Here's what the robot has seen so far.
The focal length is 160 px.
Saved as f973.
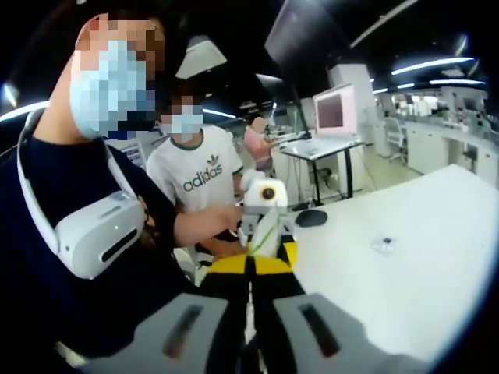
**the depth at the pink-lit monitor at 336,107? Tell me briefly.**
About 0.591 m.

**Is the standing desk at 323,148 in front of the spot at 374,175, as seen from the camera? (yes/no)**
yes

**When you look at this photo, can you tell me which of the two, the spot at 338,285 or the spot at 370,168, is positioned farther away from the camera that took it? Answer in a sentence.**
The spot at 370,168 lies farther out.

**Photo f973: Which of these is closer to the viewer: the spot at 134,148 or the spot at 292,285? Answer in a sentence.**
The spot at 292,285 is closer.

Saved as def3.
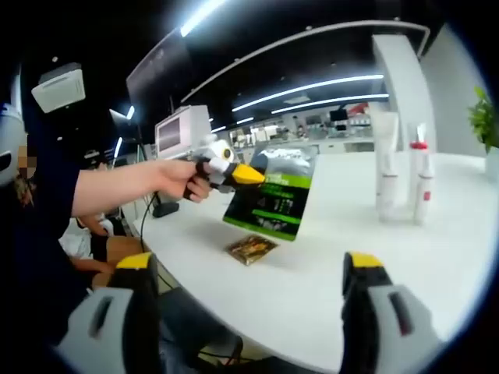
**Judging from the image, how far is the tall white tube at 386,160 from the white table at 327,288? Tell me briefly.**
Somewhere around 0.201 m.

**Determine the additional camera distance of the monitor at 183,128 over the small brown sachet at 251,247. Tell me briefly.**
0.520 m farther.

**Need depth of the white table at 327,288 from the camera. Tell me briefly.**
Approximately 0.134 m.

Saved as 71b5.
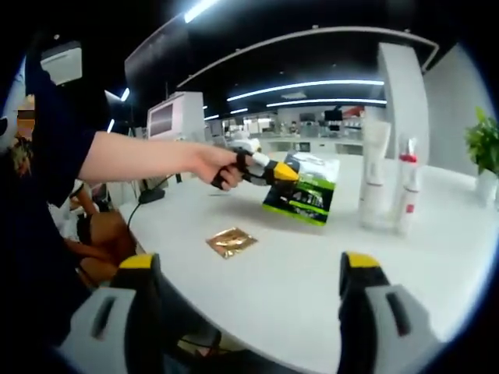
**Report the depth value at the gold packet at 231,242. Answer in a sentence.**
It's 0.248 m away.

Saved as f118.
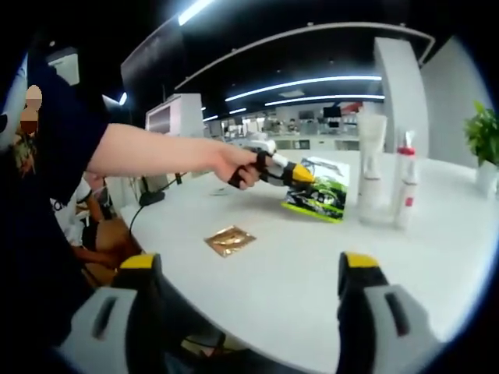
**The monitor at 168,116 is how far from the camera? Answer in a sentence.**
It's roughly 0.739 m from the lens.

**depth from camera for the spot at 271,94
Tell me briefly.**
Close to 4.325 m.

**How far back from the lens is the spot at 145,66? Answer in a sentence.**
It's about 0.585 m away.

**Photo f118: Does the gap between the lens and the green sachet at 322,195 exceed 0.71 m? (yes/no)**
no

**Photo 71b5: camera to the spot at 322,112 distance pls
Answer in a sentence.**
I'd estimate 4.129 m.

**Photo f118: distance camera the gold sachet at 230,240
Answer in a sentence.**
The gold sachet at 230,240 sits about 0.253 m away.

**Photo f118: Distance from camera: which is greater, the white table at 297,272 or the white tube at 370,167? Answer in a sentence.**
The white tube is the more distant one.

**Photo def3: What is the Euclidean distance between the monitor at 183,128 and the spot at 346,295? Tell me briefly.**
Around 0.875 m, point to point.

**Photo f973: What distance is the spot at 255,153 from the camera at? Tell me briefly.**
2.187 m or so.

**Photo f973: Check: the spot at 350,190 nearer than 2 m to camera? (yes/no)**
yes

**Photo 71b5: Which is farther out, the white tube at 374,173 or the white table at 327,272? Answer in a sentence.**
That's the white tube.

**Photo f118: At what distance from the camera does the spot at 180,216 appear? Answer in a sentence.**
It's roughly 0.359 m from the lens.

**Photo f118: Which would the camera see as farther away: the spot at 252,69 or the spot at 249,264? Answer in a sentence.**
The spot at 252,69 is further away.

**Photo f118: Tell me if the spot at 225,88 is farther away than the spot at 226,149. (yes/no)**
yes

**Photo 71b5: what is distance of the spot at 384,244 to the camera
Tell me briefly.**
Maybe 0.177 m.

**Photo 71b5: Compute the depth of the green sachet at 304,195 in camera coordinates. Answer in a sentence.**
I'd say 0.275 m.

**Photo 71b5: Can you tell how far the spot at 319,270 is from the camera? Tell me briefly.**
Approximately 0.170 m.

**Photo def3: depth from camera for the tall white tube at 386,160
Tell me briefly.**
Roughly 0.182 m from the viewpoint.

